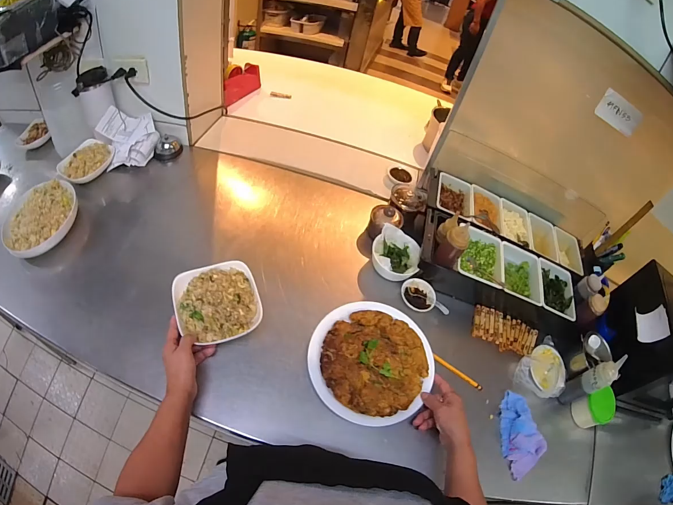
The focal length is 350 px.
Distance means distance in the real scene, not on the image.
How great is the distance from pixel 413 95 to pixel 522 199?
707 millimetres

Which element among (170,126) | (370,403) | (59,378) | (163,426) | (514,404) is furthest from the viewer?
(59,378)

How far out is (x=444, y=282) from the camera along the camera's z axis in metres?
0.73

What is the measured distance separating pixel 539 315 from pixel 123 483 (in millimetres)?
865

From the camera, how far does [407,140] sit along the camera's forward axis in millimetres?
1095

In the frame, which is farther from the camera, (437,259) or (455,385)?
(437,259)

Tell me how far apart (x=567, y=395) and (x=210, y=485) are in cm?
78.0

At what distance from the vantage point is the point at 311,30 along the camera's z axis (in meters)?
2.80

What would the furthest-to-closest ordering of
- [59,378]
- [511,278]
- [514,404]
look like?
1. [59,378]
2. [511,278]
3. [514,404]

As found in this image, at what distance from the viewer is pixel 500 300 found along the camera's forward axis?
0.73m

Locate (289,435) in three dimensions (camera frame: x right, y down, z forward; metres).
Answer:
(-0.073, 0.291, 0.500)

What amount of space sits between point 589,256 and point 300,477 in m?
0.91

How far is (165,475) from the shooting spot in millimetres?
340

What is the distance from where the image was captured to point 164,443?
1.221 feet

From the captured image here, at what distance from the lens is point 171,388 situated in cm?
44.2

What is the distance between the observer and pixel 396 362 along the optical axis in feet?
1.93

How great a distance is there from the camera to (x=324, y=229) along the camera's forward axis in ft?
2.51

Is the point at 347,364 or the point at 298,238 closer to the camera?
the point at 347,364

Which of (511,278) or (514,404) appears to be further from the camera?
(511,278)

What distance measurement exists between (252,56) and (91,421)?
162.9 centimetres

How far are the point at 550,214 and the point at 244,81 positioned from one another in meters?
1.03

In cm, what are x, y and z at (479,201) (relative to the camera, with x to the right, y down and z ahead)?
(35.9, -13.5, 82.5)

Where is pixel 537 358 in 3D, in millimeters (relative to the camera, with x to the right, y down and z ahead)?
(440, 214, 643)
